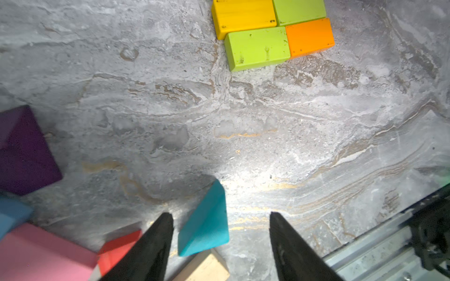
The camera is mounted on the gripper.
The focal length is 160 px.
Input: To pick up the orange brick at <310, 35>, how wide is it across? Give it in centimeters. Return JSON.
Output: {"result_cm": 3.0}
Input: At what distance from the camera does the green brick at <256, 48> appear? Give it in centimeters. Return JSON.
Output: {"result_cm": 14.8}
Input: What is the distance between the camera and the orange brick at <310, 35>? Give it in centimeters. Return JSON.
Output: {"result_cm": 16.2}
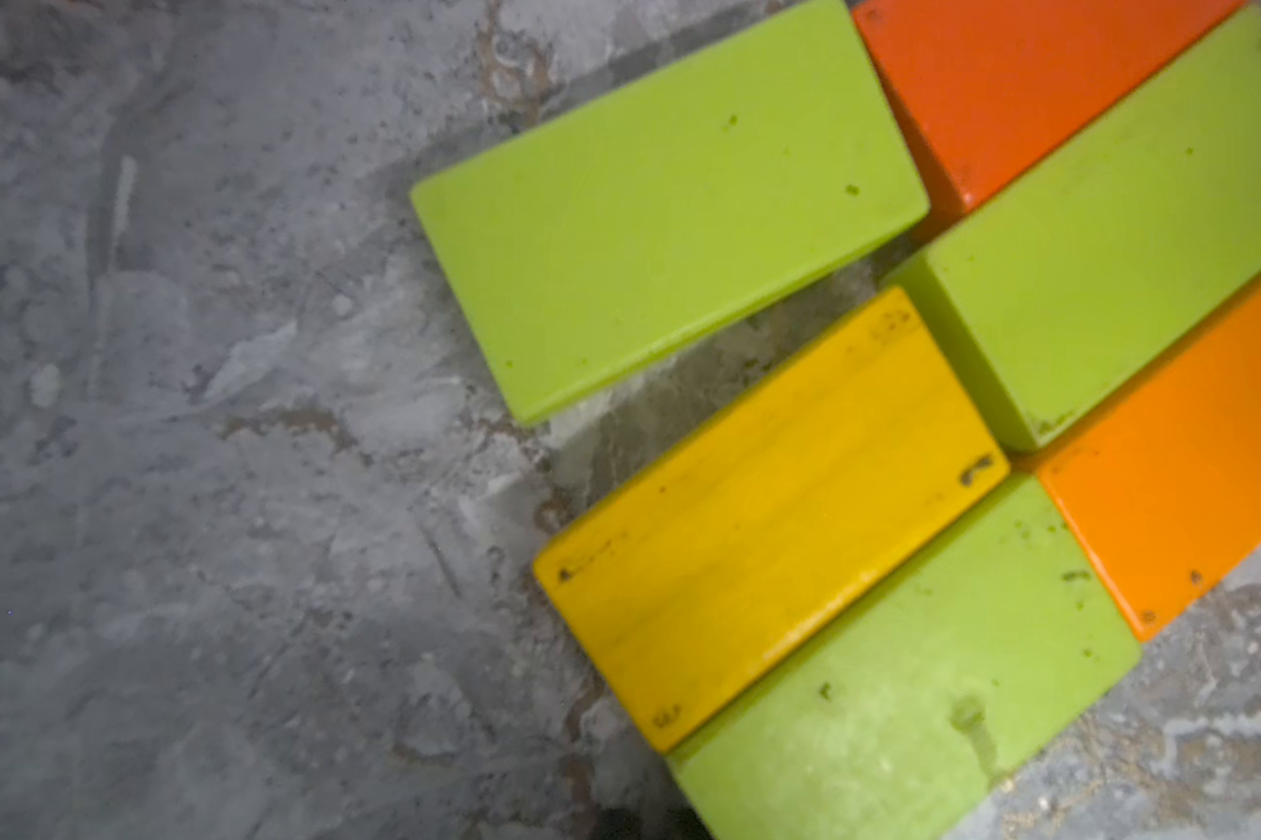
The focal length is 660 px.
Input: To pick up the yellow brick at <727, 552>, how wide is it across? Give it in centimeters. Return JSON.
Output: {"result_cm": 2.9}
Input: At what distance from the camera does the orange block at <1220, 442> appear? Give it in centimeters. Return JSON.
Output: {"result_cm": 9.2}
Input: What is the distance between the camera and the green brick at <1167, 203>? Give it in centimeters. Return JSON.
Output: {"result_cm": 9.2}
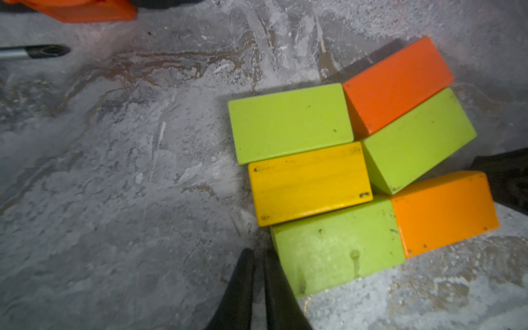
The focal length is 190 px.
Input: At what distance from the camera does the green block at <286, 123> appear? Give it in centimeters. Return JSON.
Output: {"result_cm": 8.8}
Input: What is the distance between the camera and the orange block at <391, 87>? Give it in centimeters. Return JSON.
Output: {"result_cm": 9.5}
